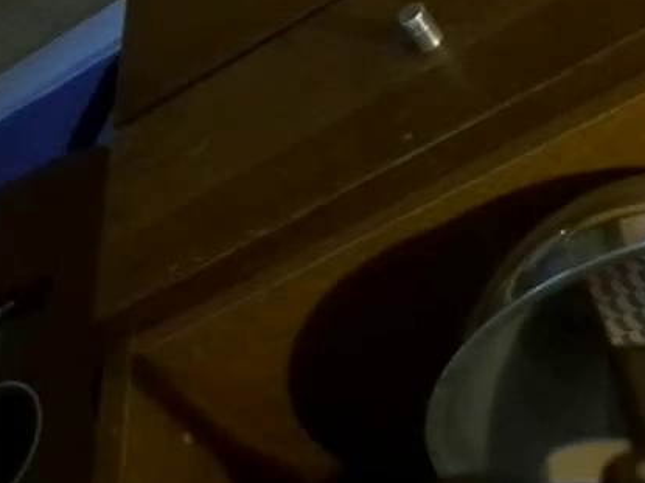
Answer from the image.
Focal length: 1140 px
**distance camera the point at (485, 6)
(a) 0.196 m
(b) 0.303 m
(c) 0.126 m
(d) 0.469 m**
d

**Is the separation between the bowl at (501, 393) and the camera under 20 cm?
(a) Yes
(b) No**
b

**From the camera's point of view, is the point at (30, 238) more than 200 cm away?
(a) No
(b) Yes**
a

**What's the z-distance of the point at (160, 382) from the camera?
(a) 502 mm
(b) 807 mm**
a

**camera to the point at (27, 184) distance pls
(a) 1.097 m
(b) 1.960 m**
a

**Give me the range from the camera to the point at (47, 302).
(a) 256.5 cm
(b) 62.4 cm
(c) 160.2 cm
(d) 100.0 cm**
d

